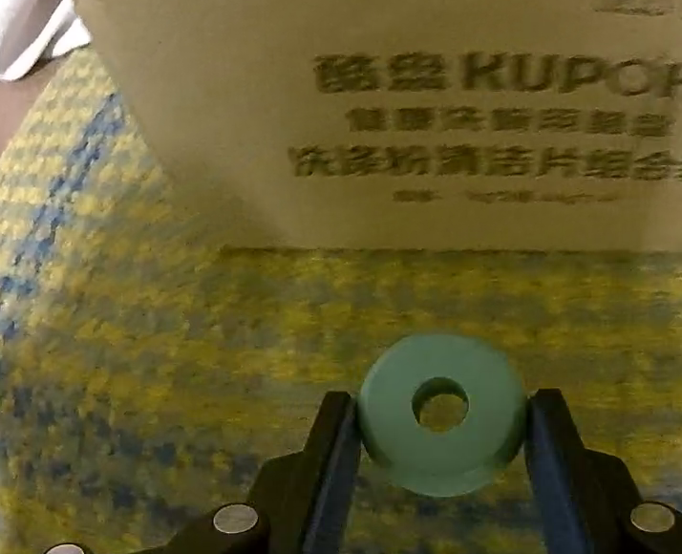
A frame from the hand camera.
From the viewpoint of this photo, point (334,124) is 16.5 cm away.
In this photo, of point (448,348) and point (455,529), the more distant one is point (455,529).
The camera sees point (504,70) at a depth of 13.8 cm.
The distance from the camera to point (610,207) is 17.8 cm.
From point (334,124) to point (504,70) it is 5.1 cm.
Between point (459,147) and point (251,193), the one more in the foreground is point (459,147).
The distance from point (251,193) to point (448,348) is 10.7 cm.
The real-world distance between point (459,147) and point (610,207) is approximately 5.7 cm.
